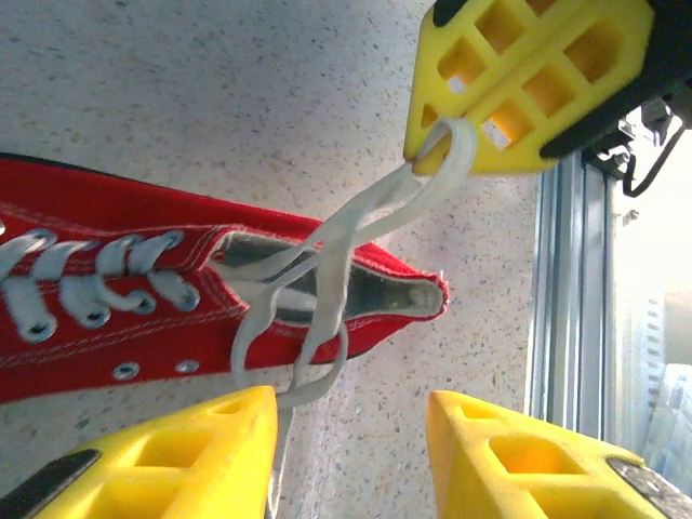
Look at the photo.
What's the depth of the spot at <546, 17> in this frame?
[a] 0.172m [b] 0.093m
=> b
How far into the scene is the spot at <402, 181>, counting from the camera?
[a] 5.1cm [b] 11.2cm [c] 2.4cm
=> b
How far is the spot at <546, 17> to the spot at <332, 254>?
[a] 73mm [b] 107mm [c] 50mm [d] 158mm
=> a
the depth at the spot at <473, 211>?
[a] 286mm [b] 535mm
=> a
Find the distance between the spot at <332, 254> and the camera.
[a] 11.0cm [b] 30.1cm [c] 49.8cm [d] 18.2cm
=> a
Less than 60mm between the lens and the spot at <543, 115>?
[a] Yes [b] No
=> b
